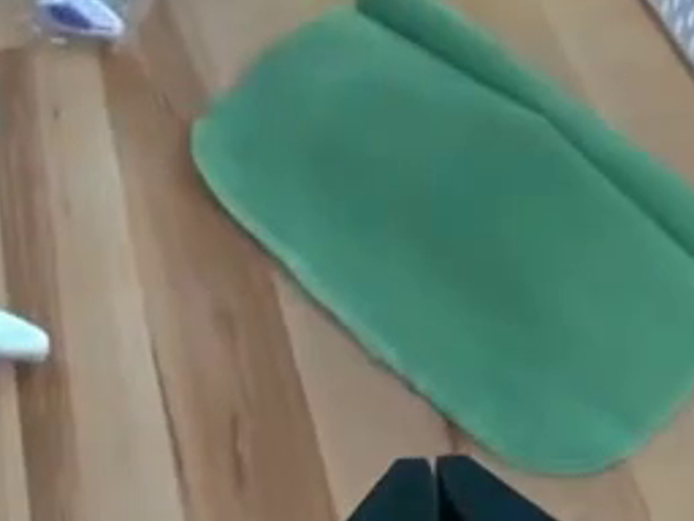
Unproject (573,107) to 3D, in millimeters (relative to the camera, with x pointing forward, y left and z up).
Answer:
(310, -79, 53)

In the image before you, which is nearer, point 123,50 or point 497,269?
point 497,269

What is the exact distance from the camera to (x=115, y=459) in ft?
0.859

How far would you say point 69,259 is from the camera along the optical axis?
0.301 metres

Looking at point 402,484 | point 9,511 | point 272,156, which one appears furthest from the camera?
point 272,156

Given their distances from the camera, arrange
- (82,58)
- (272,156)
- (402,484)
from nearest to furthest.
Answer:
(402,484) → (272,156) → (82,58)

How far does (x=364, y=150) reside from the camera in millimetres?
315

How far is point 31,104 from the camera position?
33.9cm

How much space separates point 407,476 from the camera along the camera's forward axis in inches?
3.74

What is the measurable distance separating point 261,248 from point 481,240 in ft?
0.243

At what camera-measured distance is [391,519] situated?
8.3cm

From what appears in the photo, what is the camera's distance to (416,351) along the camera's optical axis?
277 millimetres

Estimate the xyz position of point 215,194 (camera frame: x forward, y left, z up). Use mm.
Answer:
(312, 46, 23)

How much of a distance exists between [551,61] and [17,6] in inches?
8.52

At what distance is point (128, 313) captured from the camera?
0.289 metres

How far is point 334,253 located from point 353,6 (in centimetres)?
11.3

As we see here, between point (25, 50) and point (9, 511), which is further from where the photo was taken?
point (25, 50)

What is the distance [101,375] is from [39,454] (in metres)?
0.030

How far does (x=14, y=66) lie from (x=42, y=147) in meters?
0.045

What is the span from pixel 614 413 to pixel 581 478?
2.3 cm

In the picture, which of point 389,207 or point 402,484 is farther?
point 389,207

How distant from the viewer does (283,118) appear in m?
0.326

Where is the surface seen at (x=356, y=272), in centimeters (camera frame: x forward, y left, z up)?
(29.2, -0.3, -0.5)
